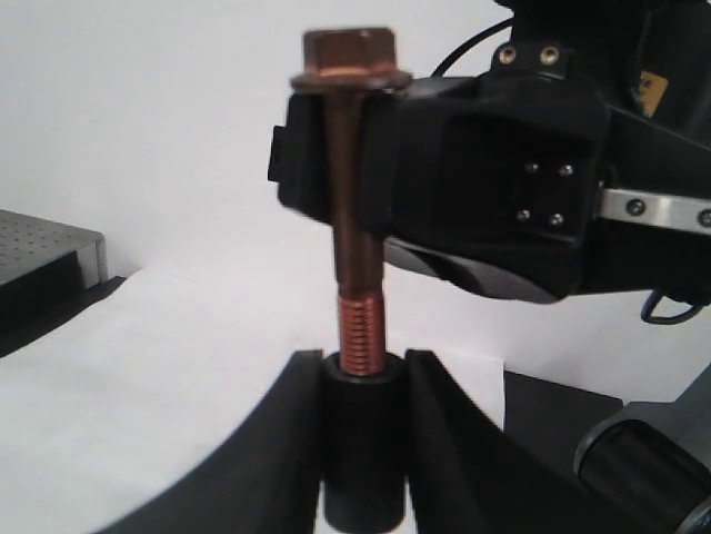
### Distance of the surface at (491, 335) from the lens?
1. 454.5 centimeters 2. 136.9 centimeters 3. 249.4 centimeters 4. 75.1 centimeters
4

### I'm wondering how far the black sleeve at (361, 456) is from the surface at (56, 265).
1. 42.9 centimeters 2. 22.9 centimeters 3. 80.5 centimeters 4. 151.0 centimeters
3

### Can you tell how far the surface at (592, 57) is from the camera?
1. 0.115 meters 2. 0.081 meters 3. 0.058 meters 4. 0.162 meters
4

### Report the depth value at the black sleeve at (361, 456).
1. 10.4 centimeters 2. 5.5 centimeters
1

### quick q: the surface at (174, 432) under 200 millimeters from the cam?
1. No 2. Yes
1

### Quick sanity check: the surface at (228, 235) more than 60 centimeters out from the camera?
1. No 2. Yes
2

